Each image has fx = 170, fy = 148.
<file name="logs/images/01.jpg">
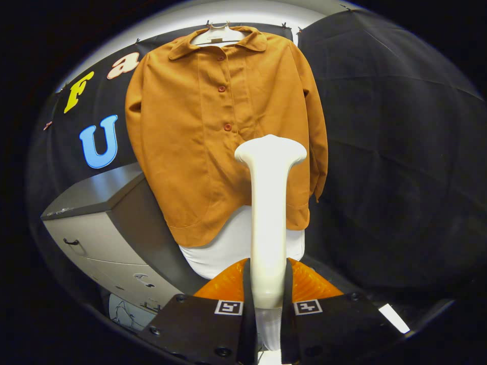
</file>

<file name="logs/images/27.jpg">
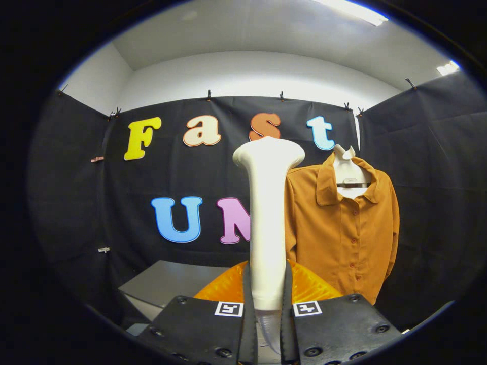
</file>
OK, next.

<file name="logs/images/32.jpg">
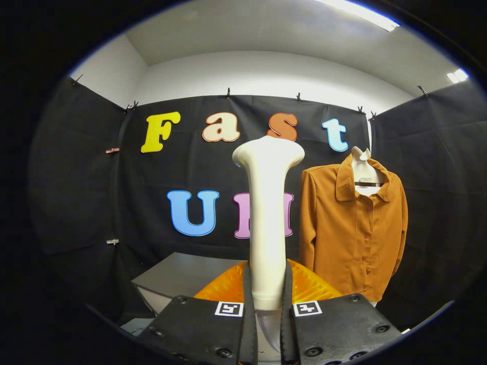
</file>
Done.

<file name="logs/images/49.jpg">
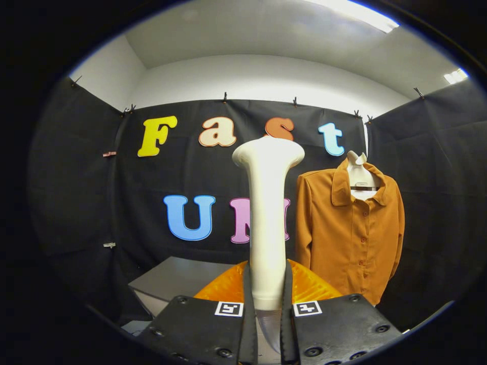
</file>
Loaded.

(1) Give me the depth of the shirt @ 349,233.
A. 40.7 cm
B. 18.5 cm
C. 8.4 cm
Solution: A.
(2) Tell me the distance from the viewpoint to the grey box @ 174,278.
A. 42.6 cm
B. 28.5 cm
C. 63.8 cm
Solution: A.
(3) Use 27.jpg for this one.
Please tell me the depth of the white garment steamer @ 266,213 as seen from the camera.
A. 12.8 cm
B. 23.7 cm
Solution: A.
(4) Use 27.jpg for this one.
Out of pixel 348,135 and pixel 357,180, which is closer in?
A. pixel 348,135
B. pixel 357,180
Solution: B.
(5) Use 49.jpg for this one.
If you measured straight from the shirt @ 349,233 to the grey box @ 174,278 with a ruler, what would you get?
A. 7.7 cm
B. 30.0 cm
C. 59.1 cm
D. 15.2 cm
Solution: C.
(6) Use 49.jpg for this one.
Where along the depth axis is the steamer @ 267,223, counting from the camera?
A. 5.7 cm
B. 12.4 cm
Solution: B.
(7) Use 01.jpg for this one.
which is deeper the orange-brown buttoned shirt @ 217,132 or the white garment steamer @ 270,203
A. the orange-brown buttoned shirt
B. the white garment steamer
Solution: A.
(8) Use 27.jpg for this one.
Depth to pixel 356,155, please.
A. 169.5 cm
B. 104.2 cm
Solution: B.
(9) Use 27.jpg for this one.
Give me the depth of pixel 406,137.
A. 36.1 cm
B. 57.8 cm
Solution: B.
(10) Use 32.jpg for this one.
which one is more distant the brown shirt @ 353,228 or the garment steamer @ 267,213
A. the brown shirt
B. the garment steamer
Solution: A.
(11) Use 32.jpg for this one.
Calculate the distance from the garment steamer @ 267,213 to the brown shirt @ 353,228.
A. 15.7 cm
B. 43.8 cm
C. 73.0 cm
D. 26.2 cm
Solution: B.
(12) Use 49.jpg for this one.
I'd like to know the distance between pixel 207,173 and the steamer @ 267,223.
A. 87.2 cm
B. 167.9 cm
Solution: A.
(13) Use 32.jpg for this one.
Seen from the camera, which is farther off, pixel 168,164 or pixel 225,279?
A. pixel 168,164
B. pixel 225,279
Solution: A.
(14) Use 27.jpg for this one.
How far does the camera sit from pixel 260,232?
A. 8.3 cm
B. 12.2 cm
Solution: B.
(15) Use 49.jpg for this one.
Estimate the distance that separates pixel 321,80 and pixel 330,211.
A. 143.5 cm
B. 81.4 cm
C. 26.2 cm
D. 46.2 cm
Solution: A.
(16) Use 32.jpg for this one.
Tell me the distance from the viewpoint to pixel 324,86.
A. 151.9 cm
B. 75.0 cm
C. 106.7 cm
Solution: C.
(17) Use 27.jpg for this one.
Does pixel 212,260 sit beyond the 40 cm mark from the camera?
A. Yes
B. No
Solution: A.
